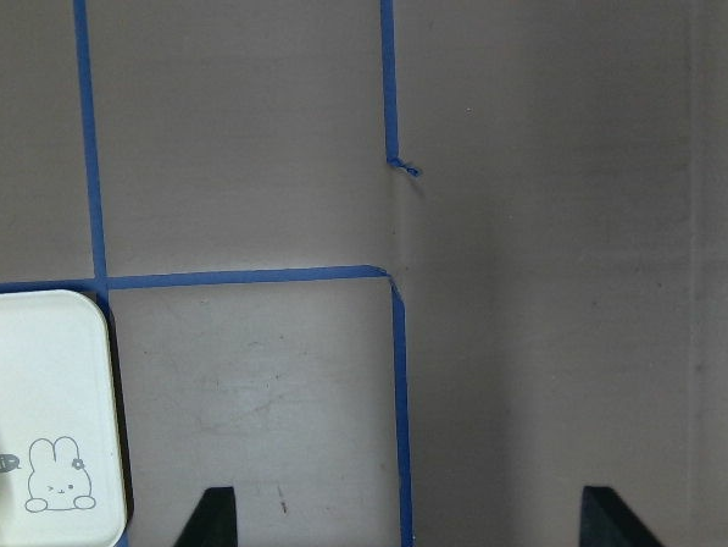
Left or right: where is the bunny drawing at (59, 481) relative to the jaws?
Left.
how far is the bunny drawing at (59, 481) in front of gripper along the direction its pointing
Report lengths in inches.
Estimated 11.6 inches.
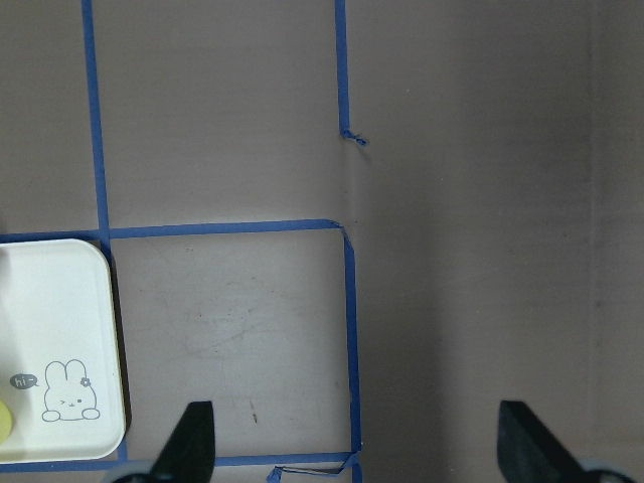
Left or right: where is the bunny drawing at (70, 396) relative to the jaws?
Left.
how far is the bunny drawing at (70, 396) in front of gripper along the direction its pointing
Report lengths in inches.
Estimated 11.7 inches.
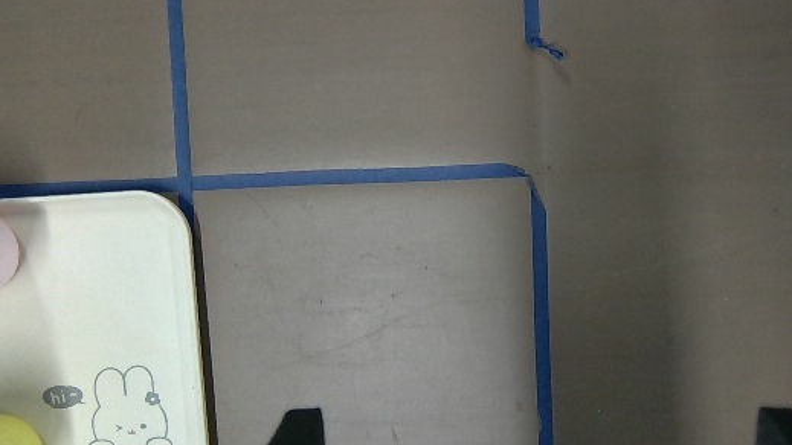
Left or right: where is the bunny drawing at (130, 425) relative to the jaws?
Left.
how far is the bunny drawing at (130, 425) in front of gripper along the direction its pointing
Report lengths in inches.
Estimated 12.3 inches.
